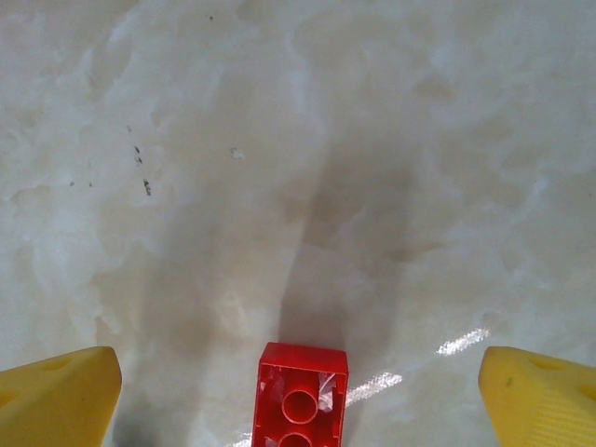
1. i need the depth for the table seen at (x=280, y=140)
Its depth is about 14.7 centimetres.
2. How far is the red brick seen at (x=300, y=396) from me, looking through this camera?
Roughly 13.7 centimetres.
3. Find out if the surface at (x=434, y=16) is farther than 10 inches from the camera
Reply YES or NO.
NO
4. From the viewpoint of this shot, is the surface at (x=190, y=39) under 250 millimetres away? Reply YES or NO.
YES
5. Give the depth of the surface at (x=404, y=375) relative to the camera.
Close to 14.7 centimetres.
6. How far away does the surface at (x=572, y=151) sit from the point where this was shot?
The depth is 13.8 centimetres.
